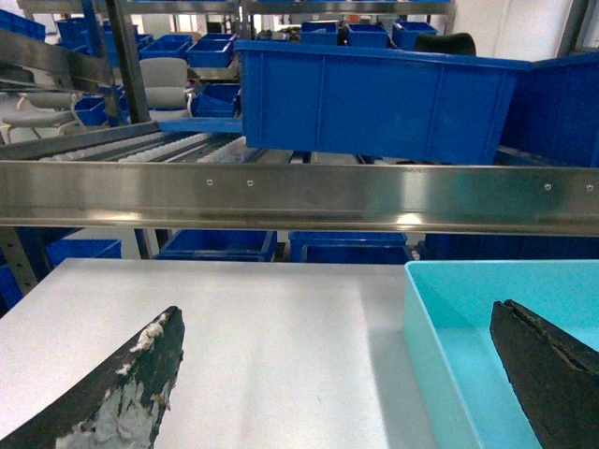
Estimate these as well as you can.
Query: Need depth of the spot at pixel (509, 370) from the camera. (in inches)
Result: 3.8 in
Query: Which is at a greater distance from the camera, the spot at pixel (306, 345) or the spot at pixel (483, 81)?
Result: the spot at pixel (483, 81)
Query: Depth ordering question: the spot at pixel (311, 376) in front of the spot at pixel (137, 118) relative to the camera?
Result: yes
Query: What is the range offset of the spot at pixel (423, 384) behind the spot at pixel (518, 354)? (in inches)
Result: 11.8 in
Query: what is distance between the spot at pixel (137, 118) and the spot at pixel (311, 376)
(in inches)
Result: 47.6 in
